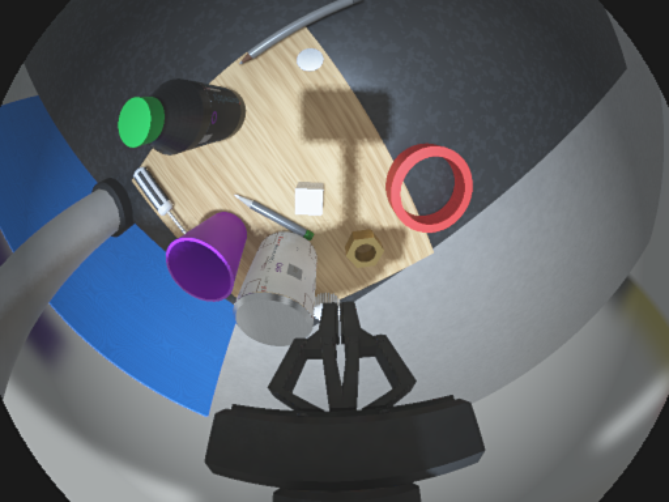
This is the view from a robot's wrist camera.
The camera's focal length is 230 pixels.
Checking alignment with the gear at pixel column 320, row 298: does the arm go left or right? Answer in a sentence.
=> From the hand's current position, the gear at pixel column 320, row 298 is to the left.
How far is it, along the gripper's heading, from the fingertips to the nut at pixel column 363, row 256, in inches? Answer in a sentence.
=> The fingertips would come level with the nut at pixel column 363, row 256 after a forward move of 5 inches.
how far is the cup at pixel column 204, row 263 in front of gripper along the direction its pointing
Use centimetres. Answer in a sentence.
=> To be level with the cup at pixel column 204, row 263, the gripper must still advance 9 centimetres.
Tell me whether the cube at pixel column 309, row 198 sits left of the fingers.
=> Yes
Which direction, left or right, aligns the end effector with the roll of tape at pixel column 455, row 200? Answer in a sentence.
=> Relative to the gripper, the roll of tape at pixel column 455, row 200 is on the right.
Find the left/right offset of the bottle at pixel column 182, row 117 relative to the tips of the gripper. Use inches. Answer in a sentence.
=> Taken left-right from the claw, the bottle at pixel column 182, row 117 is located 4 inches to the left.
